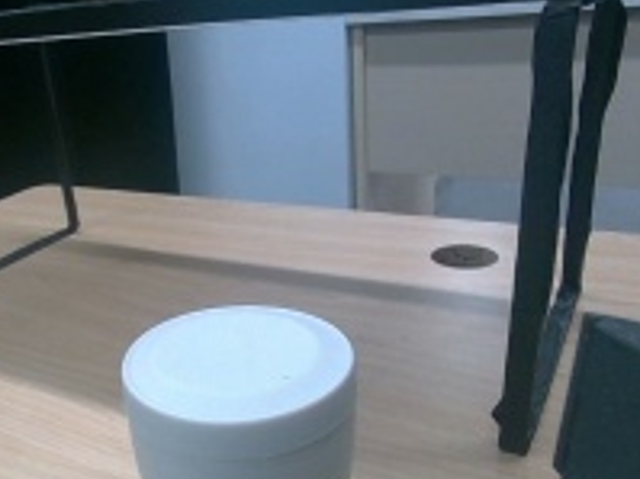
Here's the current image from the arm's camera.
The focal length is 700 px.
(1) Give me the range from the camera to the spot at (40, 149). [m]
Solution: The camera is 1.79 metres from the spot at (40, 149).
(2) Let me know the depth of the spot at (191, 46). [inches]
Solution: It's 81 inches away.
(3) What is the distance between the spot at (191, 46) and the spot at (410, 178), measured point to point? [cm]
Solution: Estimated: 75 centimetres.
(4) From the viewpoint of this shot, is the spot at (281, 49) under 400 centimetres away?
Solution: yep
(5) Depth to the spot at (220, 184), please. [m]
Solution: 2.18 metres.
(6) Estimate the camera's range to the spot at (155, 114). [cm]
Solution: Maybe 211 centimetres.
